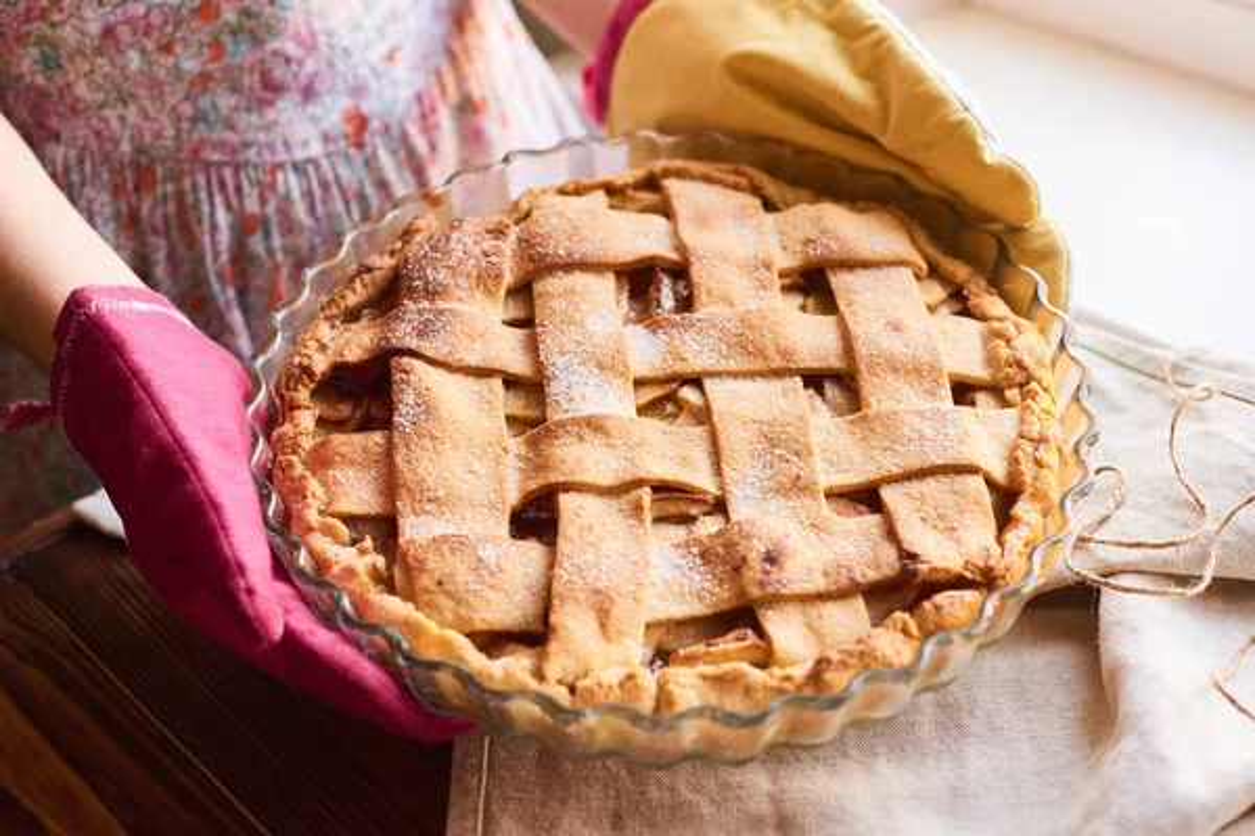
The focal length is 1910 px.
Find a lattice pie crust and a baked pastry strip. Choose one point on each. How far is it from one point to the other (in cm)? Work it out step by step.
Lattice pie crust: at (668, 437), depth ≈ 66.6 cm
Baked pastry strip: at (590, 517), depth ≈ 64.3 cm
Difference across the image ≈ 3.8 cm
Depth difference = 66.6 − 64.3 = 2.3 cm
Total distance = √(difference across the image² + depth difference²) = √(3.8² + 2.3²) = 4.4 cm
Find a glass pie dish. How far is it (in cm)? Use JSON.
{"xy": [620, 717], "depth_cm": 58.3}
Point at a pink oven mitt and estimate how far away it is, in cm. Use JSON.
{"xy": [201, 496], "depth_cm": 60.9}
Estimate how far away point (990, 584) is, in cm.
62.4
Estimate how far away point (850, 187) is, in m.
0.763
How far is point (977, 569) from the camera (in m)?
0.625
